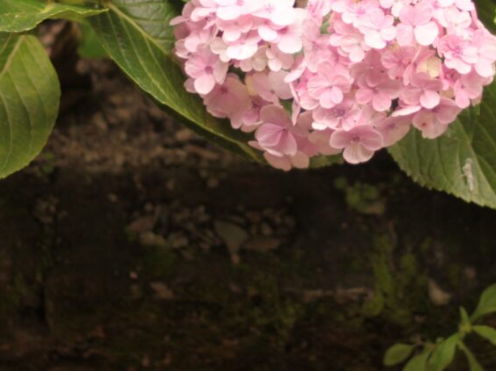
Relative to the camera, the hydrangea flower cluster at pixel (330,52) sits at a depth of 73.9 cm.
